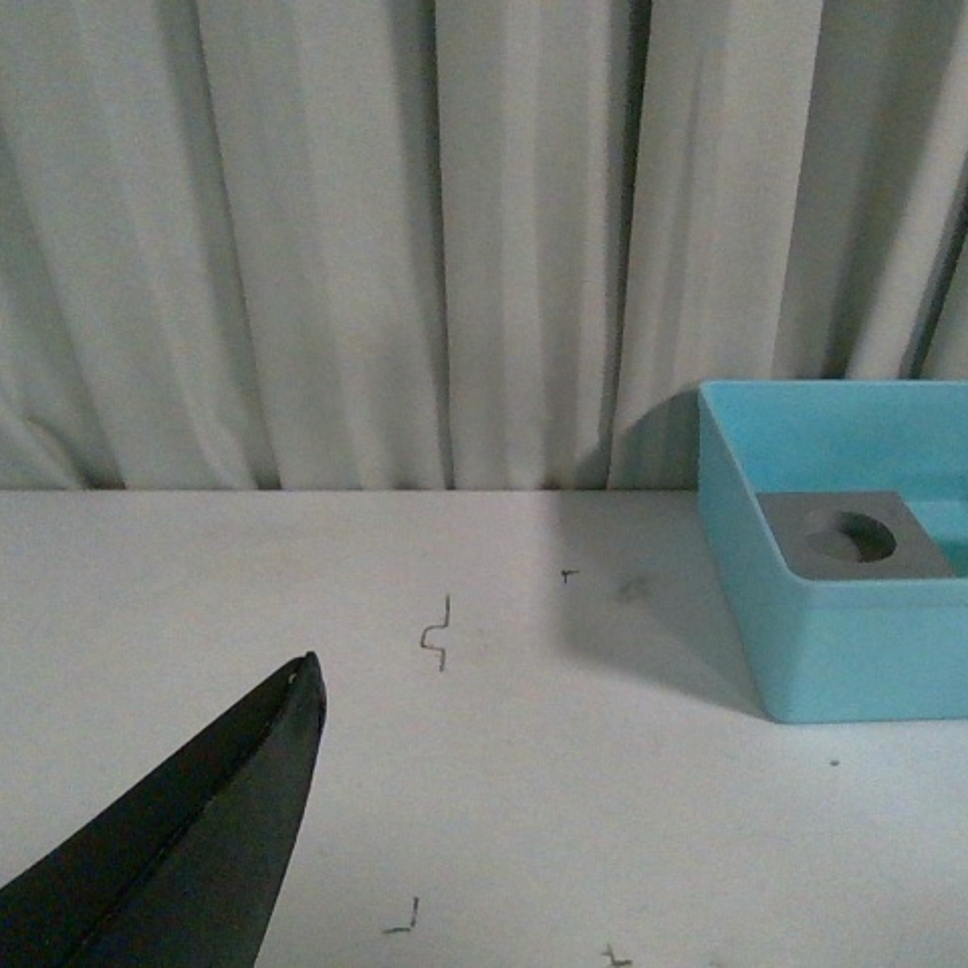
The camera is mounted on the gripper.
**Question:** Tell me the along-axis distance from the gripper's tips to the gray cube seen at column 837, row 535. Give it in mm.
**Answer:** 308

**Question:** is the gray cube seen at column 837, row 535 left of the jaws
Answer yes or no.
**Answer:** no

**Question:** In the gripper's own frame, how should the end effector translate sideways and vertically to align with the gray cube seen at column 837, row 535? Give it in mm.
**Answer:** 149 to the right and 179 down

